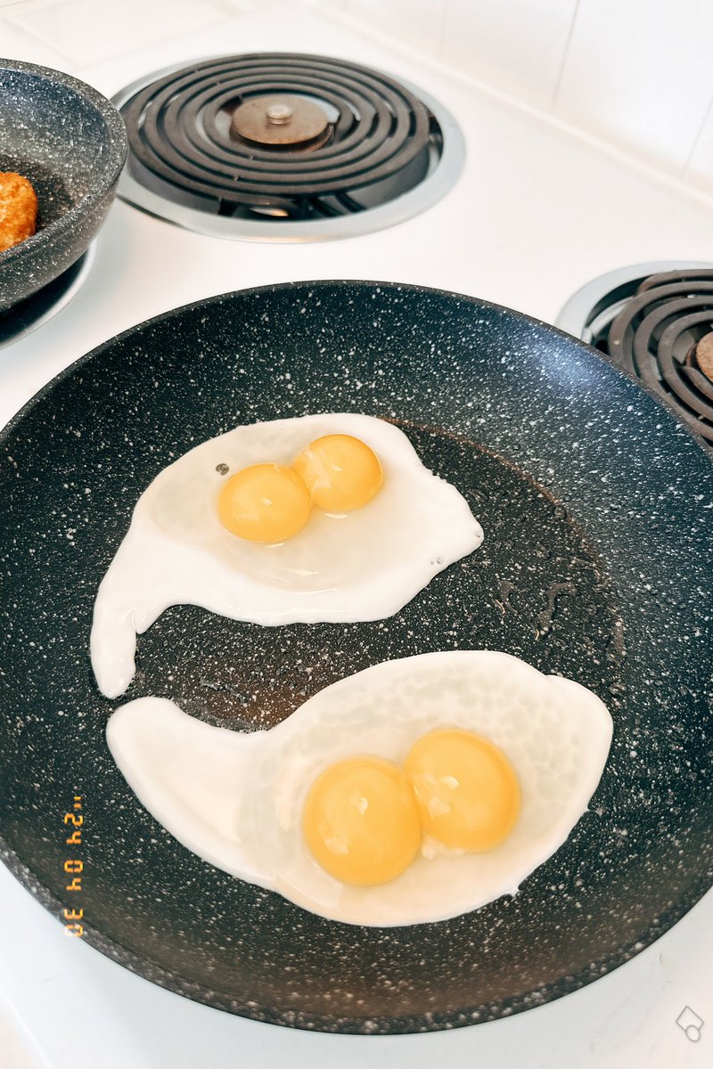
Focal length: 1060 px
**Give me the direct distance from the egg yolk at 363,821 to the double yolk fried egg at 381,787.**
Roughly 1.4 centimeters.

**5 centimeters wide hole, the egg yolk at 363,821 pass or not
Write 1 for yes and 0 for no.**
1

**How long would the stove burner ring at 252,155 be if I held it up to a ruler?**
Roughly 17.1 centimeters.

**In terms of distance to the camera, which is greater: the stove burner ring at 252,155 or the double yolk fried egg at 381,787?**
The stove burner ring.

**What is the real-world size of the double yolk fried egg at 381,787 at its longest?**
Roughly 16.2 centimeters.

